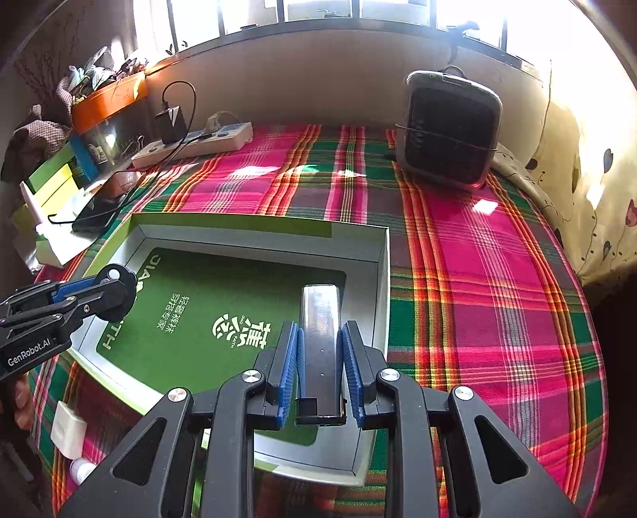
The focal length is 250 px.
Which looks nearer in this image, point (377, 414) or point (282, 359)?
point (377, 414)

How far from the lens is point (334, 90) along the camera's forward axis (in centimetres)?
36.6

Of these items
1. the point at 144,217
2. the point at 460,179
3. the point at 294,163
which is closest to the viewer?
the point at 144,217

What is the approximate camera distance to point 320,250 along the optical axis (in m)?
0.18

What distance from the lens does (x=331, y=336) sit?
12.0cm

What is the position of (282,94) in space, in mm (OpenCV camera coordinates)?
(-67, -339, 390)

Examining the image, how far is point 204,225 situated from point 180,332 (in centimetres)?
8.7

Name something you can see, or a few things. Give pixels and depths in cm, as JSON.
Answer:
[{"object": "shiny metal bar", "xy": [321, 343], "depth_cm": 11.8}]

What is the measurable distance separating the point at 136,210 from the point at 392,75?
0.46 meters

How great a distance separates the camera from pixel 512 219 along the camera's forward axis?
0.22 metres

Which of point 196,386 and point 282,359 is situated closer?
point 282,359

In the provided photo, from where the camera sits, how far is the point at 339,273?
0.567 feet

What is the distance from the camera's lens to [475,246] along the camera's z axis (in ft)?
0.62

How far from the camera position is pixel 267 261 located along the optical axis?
0.18m

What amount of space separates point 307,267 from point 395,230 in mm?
87

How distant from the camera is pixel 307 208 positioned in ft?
0.75

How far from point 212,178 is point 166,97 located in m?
0.41

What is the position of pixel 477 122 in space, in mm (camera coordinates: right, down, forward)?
(164, -148, 178)
